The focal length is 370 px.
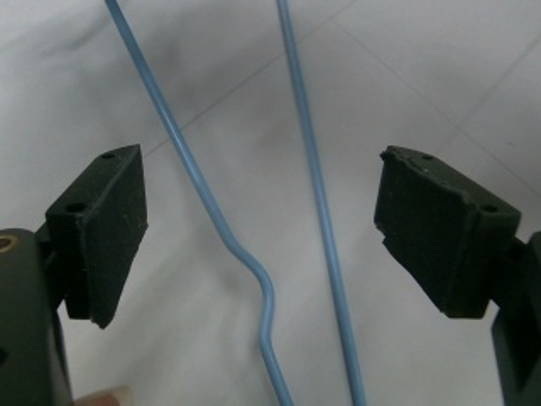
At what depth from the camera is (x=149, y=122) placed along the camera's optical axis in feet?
0.524

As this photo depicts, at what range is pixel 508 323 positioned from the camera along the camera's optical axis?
74mm

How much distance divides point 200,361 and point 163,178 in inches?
2.91

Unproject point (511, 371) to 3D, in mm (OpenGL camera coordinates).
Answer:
(43, -30, -70)

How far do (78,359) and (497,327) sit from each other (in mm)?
124

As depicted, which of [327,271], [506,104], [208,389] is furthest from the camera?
[506,104]

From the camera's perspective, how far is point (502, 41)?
0.233 m

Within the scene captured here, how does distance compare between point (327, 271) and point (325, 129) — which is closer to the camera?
point (327, 271)

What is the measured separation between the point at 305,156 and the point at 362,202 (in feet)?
0.110

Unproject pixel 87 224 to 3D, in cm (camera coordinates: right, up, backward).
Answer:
(-3.6, -0.4, -7.0)

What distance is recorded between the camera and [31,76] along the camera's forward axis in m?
0.154

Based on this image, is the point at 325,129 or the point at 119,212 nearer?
the point at 119,212

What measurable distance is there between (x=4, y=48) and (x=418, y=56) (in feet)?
0.698

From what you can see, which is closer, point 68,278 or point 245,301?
point 68,278

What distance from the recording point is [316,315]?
148 millimetres

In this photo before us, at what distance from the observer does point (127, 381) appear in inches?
4.85

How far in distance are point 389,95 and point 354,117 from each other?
0.027 m

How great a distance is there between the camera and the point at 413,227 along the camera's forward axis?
0.097 meters

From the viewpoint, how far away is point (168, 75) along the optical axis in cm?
17.1

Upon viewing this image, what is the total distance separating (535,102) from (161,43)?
20.9 centimetres

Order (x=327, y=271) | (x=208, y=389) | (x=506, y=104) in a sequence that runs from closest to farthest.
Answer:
(x=208, y=389)
(x=327, y=271)
(x=506, y=104)

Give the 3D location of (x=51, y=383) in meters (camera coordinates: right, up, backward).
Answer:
(-0.028, -0.023, -0.044)

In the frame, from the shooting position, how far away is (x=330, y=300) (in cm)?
15.1
